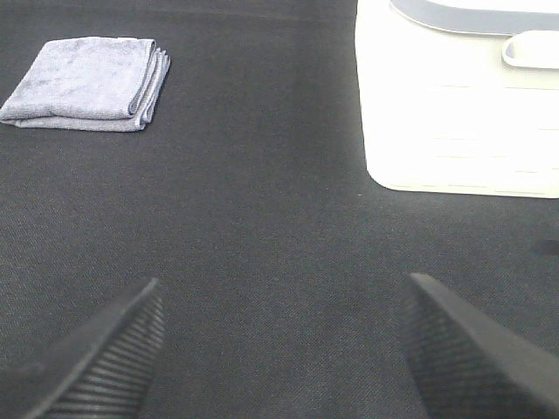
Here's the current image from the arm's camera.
(1) Tell me if point x=537, y=149 is nearer to the camera than 20 centimetres.
Solution: No
(2) Estimate the camera's range to point x=379, y=77. Roughly is fine. Say it as you would aloud.
Solution: Thirty-seven centimetres
(3) distance from camera to point x=408, y=248? Roughly is fine. Say it as you would aloud.
Solution: Forty-two centimetres
(4) Not the pixel distance, the real one: how far is point x=322, y=316 from point x=379, y=77? Roughly is fine. Say it as you would aloud.
Solution: Twenty-one centimetres
(5) Tell me the distance between point x=537, y=149 and point x=171, y=251. Roughly is fine. Say it as you would aloud.
Solution: Thirty-five centimetres
(6) From where this photo was taken, how far away is point x=11, y=264? Roughly is fine. Say it as you would aloud.
Solution: Forty centimetres
(7) How far is point x=171, y=251 from me, looking through this camera? Roughly is fine. Say it as you would aloud.
Solution: Forty-one centimetres
